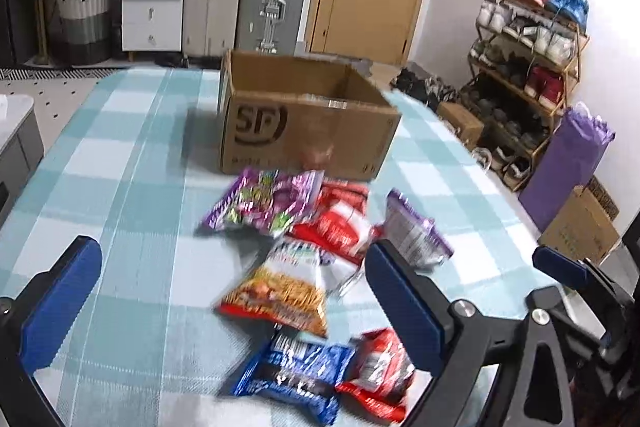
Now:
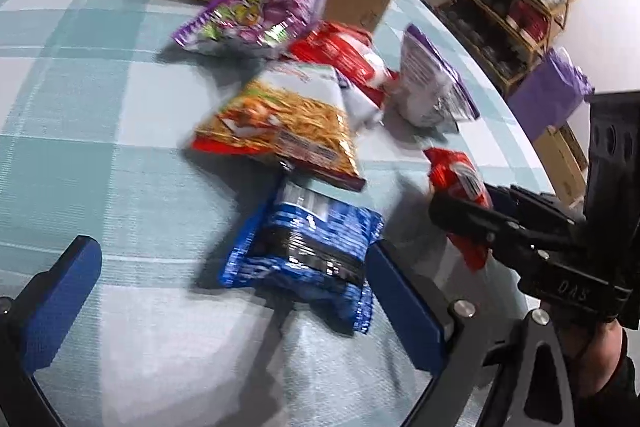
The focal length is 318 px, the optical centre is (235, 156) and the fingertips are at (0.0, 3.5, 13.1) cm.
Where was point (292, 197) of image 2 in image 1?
[281, 344]
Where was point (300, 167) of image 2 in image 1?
[288, 326]
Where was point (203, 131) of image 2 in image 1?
[227, 299]
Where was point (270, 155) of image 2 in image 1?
[268, 318]
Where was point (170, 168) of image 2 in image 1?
[206, 321]
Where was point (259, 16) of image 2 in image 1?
[270, 200]
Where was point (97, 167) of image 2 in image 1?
[156, 319]
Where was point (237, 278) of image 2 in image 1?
[244, 391]
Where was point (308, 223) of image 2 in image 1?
[288, 362]
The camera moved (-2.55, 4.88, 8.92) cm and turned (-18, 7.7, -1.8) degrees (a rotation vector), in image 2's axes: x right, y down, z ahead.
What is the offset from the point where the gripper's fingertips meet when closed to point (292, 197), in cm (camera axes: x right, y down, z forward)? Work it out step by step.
Same point in image 1: (281, 344)
Lens distortion: too large to triangulate
Depth by eye ≈ 14.0 cm
Right of the camera = (x − centre x) × depth / focal length = (292 − 235) × 14.0 / 318 = 2.5 cm
Down from the camera = (y − centre y) × depth / focal length = (197 − 156) × 14.0 / 318 = 1.8 cm
Offset = (right, down, depth) − fingertips = (2.5, 1.8, 14.0) − (0.0, 3.5, 13.1) = (2.5, -1.7, 0.9) cm
Would the fingertips close on that exact spot? maybe
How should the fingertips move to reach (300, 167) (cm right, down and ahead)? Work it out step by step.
Same point in image 1: (288, 326)
Lens distortion: too large to triangulate
Depth by eye ≈ 14.7 cm
Right of the camera = (x − centre x) × depth / focal length = (300 − 235) × 14.7 / 318 = 3.0 cm
Down from the camera = (y − centre y) × depth / focal length = (167 − 156) × 14.7 / 318 = 0.5 cm
Offset = (right, down, depth) − fingertips = (3.0, 0.5, 14.7) − (0.0, 3.5, 13.1) = (3.0, -3.0, 1.6) cm
Would the fingertips close on that exact spot? no
